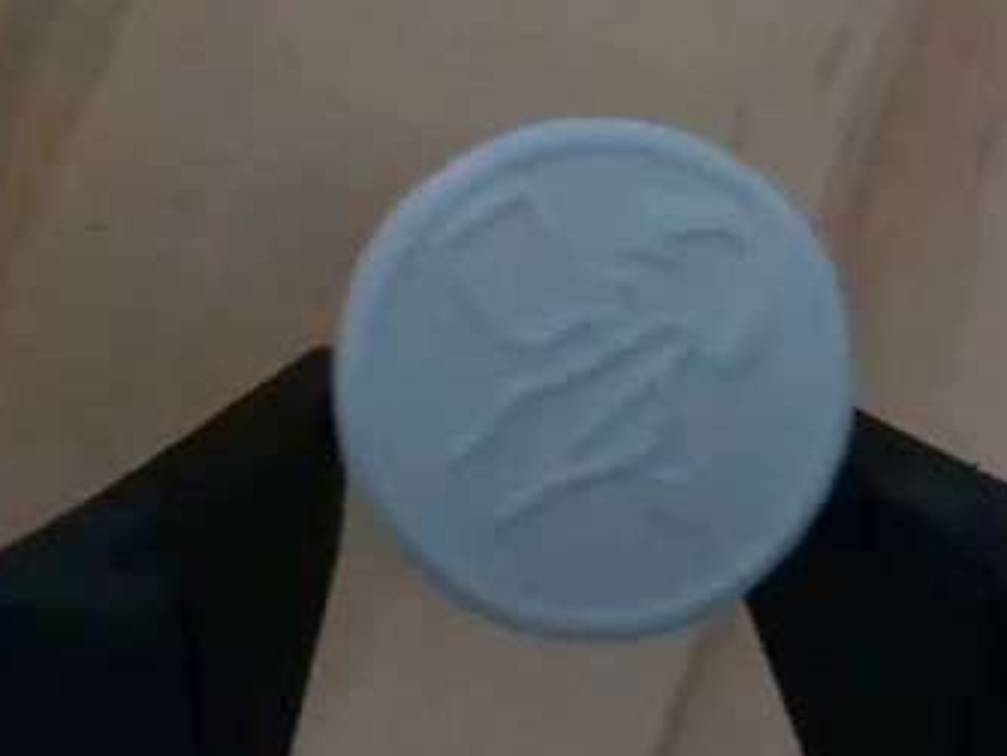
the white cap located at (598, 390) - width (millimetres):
39
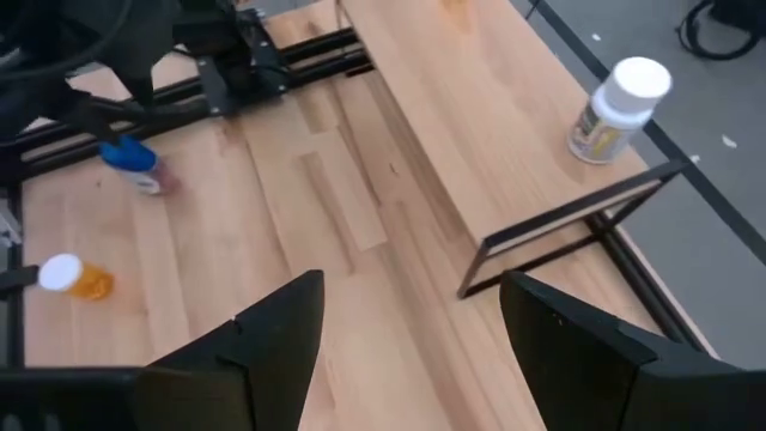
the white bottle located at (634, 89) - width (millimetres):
50
